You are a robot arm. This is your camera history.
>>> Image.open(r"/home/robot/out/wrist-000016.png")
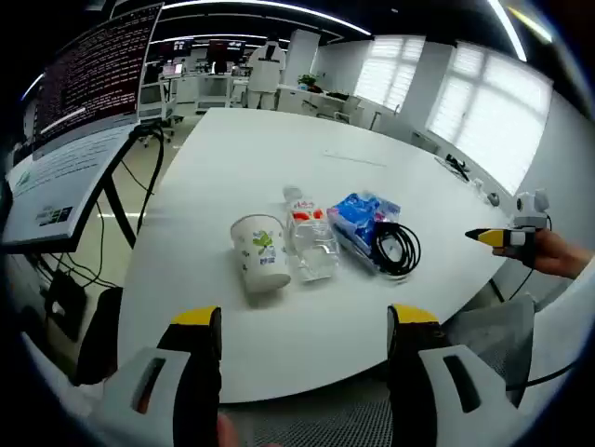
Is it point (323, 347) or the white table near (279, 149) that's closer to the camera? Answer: Point (323, 347).
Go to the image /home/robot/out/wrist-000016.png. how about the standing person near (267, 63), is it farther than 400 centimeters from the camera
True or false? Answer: False
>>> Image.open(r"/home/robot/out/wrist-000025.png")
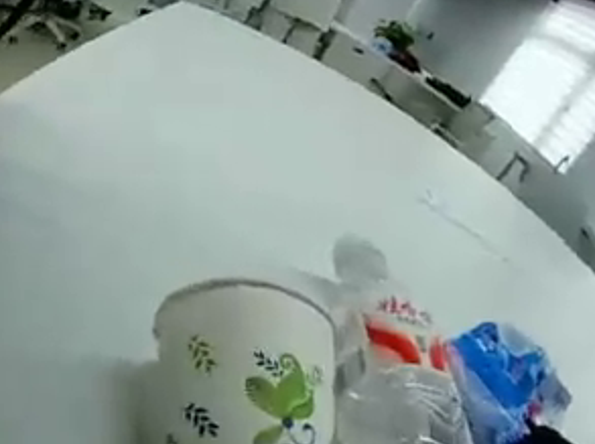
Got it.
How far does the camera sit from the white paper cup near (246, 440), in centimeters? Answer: Close to 10.3 centimeters.
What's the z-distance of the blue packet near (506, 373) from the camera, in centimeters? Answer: Depth: 26.7 centimeters.
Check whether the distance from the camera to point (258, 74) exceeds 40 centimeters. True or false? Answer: True
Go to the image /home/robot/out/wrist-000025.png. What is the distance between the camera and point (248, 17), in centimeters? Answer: Its depth is about 283.1 centimeters.
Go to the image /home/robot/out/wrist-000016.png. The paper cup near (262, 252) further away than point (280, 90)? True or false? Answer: False
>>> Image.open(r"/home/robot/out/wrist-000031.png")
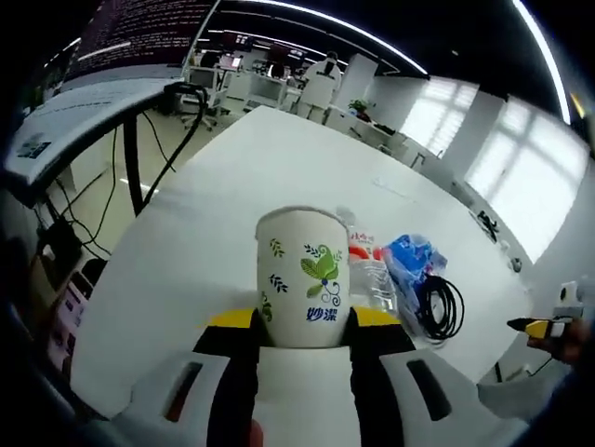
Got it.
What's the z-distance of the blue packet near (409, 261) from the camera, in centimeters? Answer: 27.1 centimeters from the camera.
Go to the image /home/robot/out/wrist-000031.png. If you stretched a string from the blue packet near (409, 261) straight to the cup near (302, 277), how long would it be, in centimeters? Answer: Roughly 24.0 centimeters.
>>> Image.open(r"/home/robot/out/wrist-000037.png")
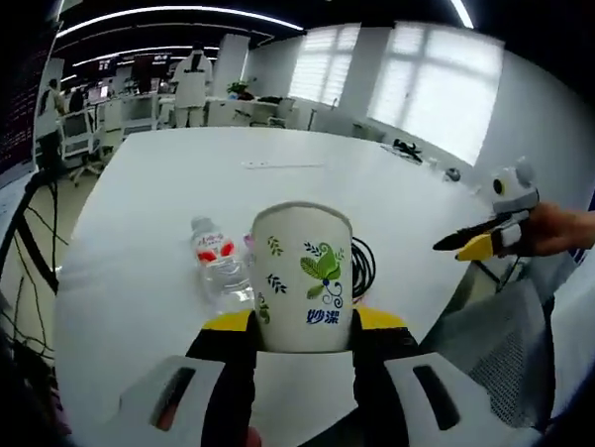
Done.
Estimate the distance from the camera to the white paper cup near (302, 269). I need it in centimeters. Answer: It's about 10.2 centimeters away.
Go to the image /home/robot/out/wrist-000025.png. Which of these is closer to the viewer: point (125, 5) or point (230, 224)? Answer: Point (230, 224) sits closer.
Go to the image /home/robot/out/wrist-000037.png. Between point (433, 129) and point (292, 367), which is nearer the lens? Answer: Closer: point (292, 367)
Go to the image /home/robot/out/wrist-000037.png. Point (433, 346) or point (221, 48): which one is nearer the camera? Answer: Closer: point (433, 346)
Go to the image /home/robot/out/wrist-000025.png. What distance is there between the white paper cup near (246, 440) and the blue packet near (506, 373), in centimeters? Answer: Looks like 23.6 centimeters.
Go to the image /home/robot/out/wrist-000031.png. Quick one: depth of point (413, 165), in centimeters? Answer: 310.0 centimeters.
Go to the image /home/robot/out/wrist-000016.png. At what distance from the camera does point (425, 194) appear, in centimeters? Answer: That's 63.5 centimeters.
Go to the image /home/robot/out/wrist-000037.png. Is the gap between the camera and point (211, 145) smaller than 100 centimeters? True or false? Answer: True
